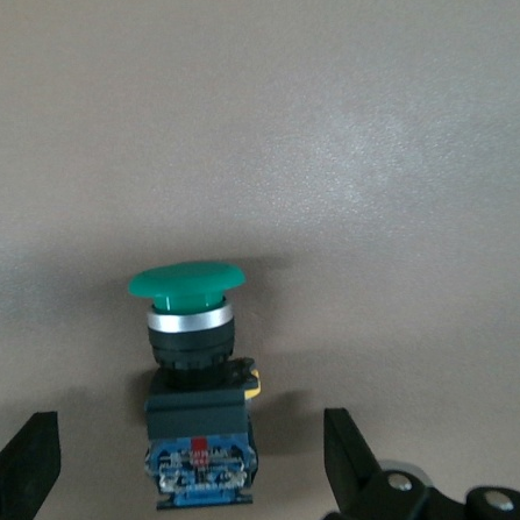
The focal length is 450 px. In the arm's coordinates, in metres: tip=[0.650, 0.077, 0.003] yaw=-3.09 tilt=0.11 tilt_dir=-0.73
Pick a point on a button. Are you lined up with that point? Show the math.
Button: pixel (192, 357)
Going straight down, the gripper lands at: (191, 418)
Gap right in the picture: about 0.001 m
Gap up in the picture: about 0.026 m
Picture right, in the arm's axes = (cos(yaw), sin(yaw)) = (cos(-3.09), sin(-3.09)) = (-0.999, -0.052)
Picture up, in the arm's axes = (-sin(yaw), cos(yaw)) = (0.052, -0.999)
Move = gap right * picture right + gap up * picture up = 0.001 * (-0.999, -0.052) + 0.026 * (0.052, -0.999) = (0.000, -0.026) m
Goal = tip + move = (0.650, 0.077) + (0.000, -0.026) = (0.650, 0.051) m
Length of the move = sqrt(0.000^2 + (-0.026)^2) = 0.026 m
Lined up (within 0.02 m)? 0.026 >= 0.02, so no
